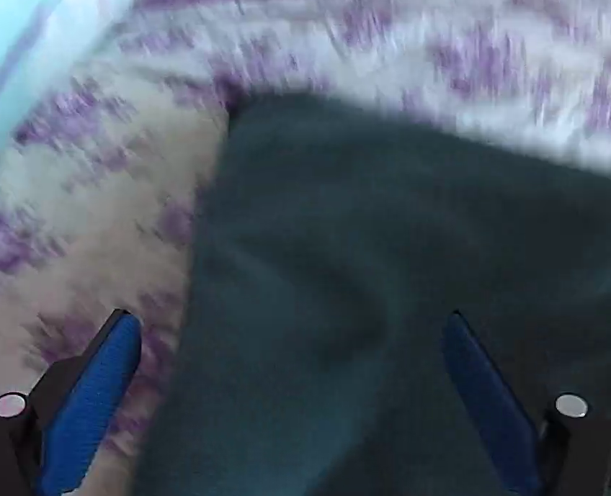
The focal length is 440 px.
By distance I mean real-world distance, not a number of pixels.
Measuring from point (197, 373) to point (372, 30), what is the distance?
0.25 metres

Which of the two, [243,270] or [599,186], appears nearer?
[243,270]

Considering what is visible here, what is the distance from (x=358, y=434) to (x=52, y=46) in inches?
9.06

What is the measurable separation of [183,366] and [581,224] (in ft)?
0.53

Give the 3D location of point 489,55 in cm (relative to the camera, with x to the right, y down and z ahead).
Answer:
(12.7, -12.8, 26.2)

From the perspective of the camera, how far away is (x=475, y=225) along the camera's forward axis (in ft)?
0.53

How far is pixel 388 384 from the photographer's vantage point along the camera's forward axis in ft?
0.42

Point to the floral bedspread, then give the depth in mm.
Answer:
(78, 175), 190 mm

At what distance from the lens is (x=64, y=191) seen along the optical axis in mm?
183

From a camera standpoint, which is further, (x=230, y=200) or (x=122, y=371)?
(x=230, y=200)

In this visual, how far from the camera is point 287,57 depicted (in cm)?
26.3

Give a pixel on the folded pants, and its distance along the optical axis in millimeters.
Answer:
[367, 325], 139 millimeters

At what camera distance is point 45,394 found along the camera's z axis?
7.5cm

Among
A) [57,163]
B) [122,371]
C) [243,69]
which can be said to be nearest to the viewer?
[122,371]

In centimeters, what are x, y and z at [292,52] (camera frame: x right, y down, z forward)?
(-0.8, -12.5, 26.6)

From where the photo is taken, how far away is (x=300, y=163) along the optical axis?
0.18 metres

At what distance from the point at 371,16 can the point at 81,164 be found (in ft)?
0.71

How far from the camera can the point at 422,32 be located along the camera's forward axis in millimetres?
268

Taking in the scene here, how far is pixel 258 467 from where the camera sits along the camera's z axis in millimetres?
108
